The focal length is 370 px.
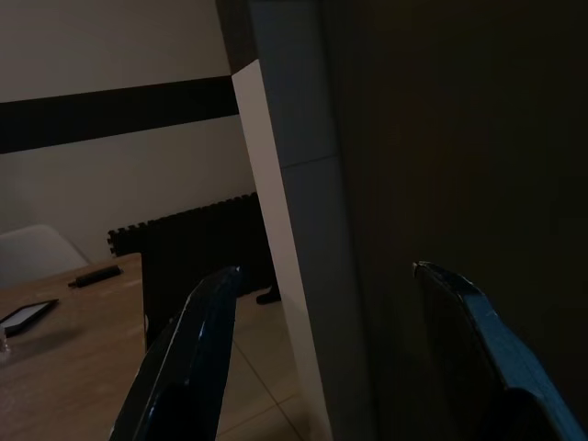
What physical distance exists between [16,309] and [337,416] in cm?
74.7

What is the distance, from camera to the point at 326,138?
2.498ft

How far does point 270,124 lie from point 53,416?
1.798 ft

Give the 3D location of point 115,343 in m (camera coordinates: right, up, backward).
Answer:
(-0.231, -0.161, -0.472)

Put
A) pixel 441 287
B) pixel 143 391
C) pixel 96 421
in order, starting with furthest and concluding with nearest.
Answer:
pixel 96 421 > pixel 441 287 > pixel 143 391

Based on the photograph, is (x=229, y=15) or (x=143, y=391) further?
(x=229, y=15)

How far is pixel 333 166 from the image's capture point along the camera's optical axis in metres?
0.78

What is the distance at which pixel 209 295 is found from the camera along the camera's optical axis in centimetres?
8.9

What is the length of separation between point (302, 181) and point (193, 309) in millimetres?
679

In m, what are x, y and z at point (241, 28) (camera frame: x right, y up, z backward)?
(-0.102, 0.362, -0.696)

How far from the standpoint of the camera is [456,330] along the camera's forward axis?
0.268 feet

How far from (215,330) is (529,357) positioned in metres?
0.06

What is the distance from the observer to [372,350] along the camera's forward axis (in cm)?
91.5

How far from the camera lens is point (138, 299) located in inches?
24.02

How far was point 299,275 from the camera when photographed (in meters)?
0.80

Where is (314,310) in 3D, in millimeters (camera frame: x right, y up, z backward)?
(45, -209, -836)

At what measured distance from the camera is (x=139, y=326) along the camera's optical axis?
0.51m

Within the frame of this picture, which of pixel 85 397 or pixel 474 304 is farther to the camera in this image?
pixel 85 397

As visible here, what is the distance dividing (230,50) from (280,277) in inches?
20.96

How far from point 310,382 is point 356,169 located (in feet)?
1.86

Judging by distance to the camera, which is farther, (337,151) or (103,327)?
(337,151)

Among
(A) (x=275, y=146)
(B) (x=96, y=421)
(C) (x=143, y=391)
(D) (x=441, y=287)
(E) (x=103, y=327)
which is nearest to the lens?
(C) (x=143, y=391)

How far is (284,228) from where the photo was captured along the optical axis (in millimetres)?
801
